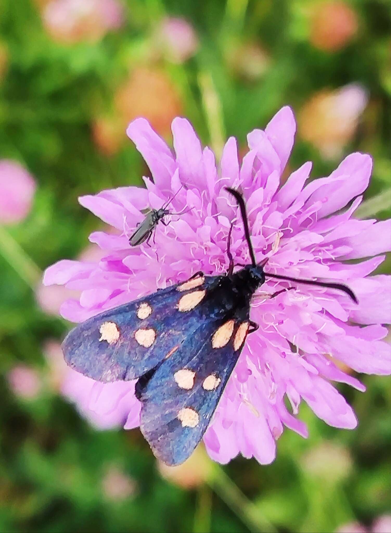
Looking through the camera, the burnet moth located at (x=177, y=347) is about 3 inches away.
